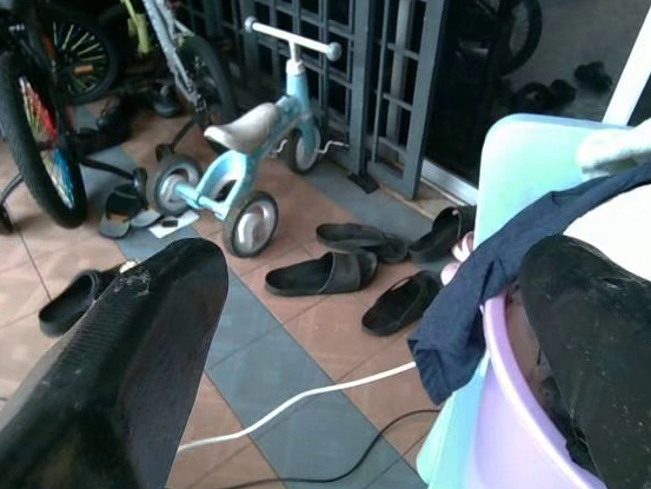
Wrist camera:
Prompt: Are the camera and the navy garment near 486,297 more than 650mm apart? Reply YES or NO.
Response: NO

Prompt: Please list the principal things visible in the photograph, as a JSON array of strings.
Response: ["small ride-on bike", "bicycles", "sandals", "metal gate", "plastic chair", "container", "navy cloth", "cables", "tiled floor", "black gripper fingers"]

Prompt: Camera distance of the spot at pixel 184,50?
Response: roughly 1467mm

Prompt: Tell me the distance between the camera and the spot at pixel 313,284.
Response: roughly 1108mm

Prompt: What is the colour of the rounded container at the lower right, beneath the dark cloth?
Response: Light purple

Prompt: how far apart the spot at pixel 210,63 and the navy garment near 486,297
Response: roughly 1218mm

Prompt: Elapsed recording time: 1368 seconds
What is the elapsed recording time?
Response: The elapsed recording time is 1368 seconds.

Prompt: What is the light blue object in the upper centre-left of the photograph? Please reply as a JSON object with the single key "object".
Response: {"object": "child's ride-on bike"}

